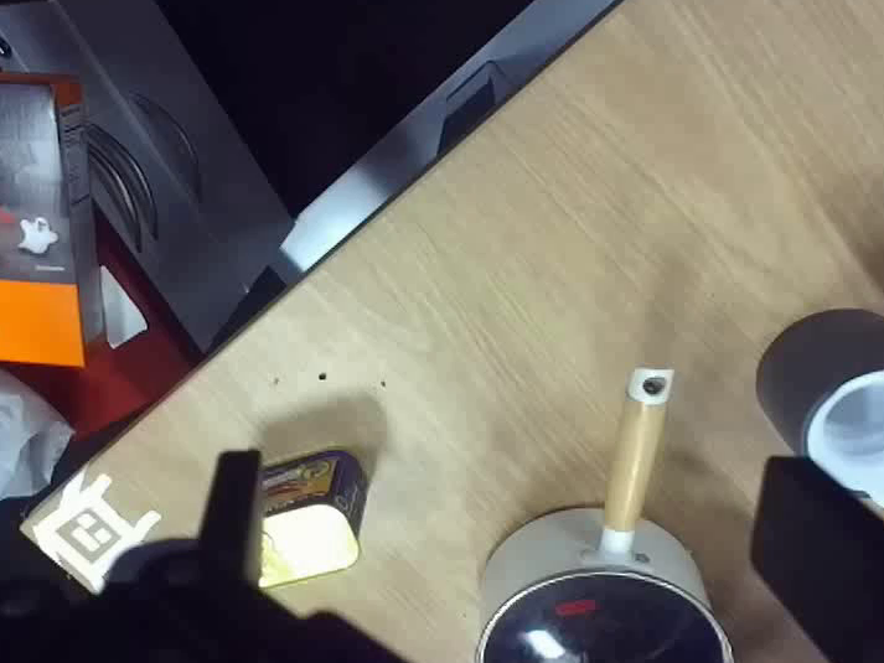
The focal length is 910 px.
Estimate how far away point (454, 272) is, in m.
0.616
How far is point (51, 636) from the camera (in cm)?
10.1
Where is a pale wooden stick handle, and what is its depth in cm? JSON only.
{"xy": [641, 419], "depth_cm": 53.4}
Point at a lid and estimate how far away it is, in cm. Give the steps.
Position in the image: (603, 627)
Opposite edges: (487, 627), (719, 627)
Size in the image = 719 - 487 = 232 px
Physical size ~ 15.0 cm
Distance from the camera = focal length * physical size / size in the image = 910 * 15.0 / 232 = 58.8 cm
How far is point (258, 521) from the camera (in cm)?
13.6
